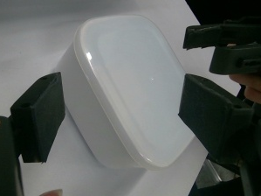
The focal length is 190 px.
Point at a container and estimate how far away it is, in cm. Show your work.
Pixel: (130, 74)
Edges: (105, 16), (147, 169)
Span in the image = √((147 − 105)² + (169 − 16)²) = 159 px
True span ≈ 12.1 cm
Depth = focal length × true span ÷ span in the image = 190 × 12.1 ÷ 159 = 14.5 cm
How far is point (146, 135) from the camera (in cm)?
13.4
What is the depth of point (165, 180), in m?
0.21
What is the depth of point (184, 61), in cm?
35.4
